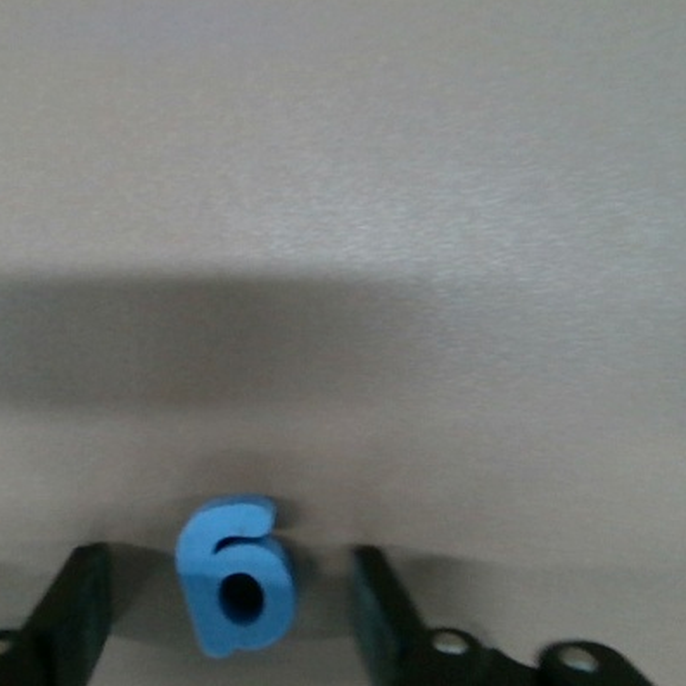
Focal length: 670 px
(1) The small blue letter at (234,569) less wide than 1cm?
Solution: no
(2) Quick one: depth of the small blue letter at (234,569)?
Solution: Maybe 141mm.
